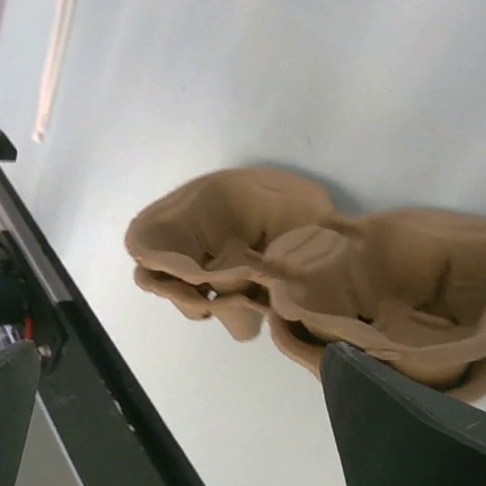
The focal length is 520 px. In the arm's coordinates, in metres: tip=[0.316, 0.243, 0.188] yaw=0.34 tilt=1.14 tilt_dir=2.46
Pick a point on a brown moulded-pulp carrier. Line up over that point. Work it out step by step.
Brown moulded-pulp carrier: at (438, 292)
Going straight down, the gripper lands at: (409, 325)
Error right in the image: about 0.008 m
Error up in the image: about 0.016 m
Image right, in the arm's axes = (cos(yaw), sin(yaw)) = (cos(0.34), sin(0.34)) = (0.943, 0.333)
Image up, in the arm's axes = (-sin(yaw), cos(yaw)) = (-0.333, 0.943)
Move = error right * image right + error up * image up = 0.008 * (0.943, 0.333) + 0.016 * (-0.333, 0.943) = (0.002, 0.018) m
Goal = tip + move = (0.316, 0.243) + (0.002, 0.018) = (0.318, 0.261) m
Length of the move = sqrt(0.002^2 + 0.018^2) = 0.018 m
Lined up to begin with (within 0.02 m)? 0.018 < 0.02, so yes
